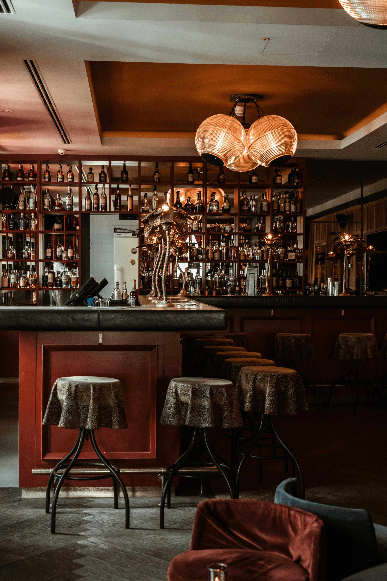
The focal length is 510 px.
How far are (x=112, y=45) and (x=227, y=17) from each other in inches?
36.1

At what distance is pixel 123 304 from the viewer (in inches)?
151

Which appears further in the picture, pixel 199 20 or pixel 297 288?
pixel 297 288

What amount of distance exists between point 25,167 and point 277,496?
6983mm

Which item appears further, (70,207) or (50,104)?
(70,207)

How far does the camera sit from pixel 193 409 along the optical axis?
8.30 feet

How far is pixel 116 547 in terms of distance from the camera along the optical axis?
2.30m

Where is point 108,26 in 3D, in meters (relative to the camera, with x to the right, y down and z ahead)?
(-0.59, -1.82, 3.55)

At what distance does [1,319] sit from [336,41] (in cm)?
300

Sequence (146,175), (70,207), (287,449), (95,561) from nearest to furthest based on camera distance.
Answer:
(95,561), (287,449), (70,207), (146,175)

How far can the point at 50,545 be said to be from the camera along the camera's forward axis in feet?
7.59

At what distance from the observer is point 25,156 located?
23.3ft

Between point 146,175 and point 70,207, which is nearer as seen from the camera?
point 70,207

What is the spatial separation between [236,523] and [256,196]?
7.78m

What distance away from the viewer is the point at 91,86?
485 centimetres

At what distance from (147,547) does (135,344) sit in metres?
1.06

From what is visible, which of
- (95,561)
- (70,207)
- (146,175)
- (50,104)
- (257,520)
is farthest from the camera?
(146,175)

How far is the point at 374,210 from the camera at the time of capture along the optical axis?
26.1 feet

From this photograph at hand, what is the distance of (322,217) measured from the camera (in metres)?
7.78

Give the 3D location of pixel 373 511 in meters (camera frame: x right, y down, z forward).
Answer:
(0.94, 1.16, 2.71)

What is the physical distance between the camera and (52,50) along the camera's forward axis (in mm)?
3871

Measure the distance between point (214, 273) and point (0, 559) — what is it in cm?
576

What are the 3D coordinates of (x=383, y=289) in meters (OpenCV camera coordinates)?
(2.96, -0.01, 8.02)
